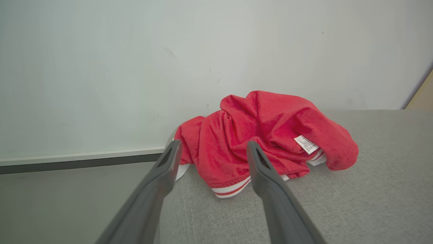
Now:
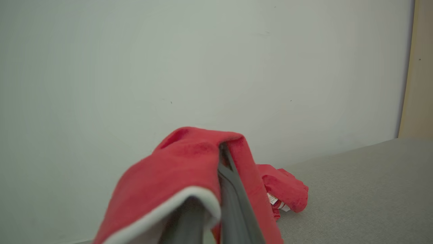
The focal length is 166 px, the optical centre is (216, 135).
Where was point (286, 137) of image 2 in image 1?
[300, 80]
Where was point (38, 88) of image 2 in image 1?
out of view
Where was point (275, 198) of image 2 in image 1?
[314, 146]
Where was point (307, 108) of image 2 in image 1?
[336, 49]
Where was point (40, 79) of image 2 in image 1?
out of view
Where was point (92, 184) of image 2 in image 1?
[37, 88]
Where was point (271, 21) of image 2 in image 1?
out of view
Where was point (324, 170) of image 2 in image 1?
[354, 123]
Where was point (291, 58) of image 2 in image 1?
out of view
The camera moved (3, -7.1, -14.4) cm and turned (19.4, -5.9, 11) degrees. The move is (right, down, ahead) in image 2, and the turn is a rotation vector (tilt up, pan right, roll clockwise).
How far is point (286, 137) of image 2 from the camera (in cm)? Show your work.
Same point in image 1: (300, 80)
Lens distortion: small
Without the rotation = (300, 80) rotated by (-19.4, 5.9, -11) degrees = (309, 120)
Parallax in x = 309 − 286 = 23 px
Pixels from centre = 309 − 216 = 93 px
Depth = (focal length × move right − pixels from centre × move ahead) ÷ parallax = (166 × 3 − 93 × (-14.4)) ÷ 23 = (498 − (-1339.2)) ÷ 23 = 1837.2 ÷ 23 = 79.9 cm
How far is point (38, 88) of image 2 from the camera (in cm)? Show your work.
Same point in image 1: out of view, so can't triangulate
Estimated depth ≈ 53.0 cm
